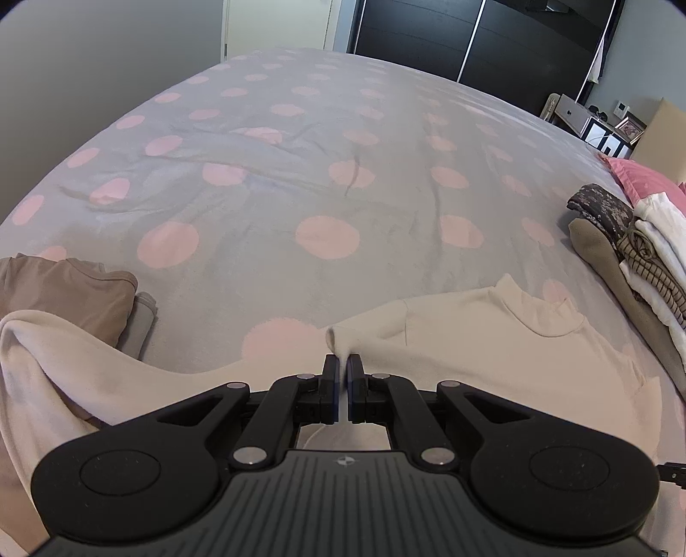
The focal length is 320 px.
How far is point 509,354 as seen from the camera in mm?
303

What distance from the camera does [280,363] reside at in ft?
0.858

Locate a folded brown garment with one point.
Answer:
(64, 291)

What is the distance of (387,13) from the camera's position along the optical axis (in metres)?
1.625

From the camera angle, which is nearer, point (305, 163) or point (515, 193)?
point (305, 163)

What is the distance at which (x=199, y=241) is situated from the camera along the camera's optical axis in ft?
1.076

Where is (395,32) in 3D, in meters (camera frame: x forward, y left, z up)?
(1.726, -0.336, 1.784)

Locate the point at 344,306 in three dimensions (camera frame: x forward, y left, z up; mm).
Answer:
(312, 4, -22)

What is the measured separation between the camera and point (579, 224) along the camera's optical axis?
44.9 centimetres

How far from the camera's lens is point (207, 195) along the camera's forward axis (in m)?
0.378

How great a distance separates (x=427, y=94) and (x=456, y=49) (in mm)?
1444

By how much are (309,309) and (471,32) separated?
7.790 ft

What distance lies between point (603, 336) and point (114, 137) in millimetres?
923

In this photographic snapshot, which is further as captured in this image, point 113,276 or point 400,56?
point 400,56

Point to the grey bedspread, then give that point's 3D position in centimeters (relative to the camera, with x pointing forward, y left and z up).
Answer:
[299, 171], at (44.7, 7.1, 16.7)

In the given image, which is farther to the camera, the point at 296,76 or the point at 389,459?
the point at 296,76

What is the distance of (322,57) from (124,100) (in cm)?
115.3

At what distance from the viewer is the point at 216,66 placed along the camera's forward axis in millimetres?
816

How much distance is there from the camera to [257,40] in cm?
184.6

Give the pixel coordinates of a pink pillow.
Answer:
(643, 175)
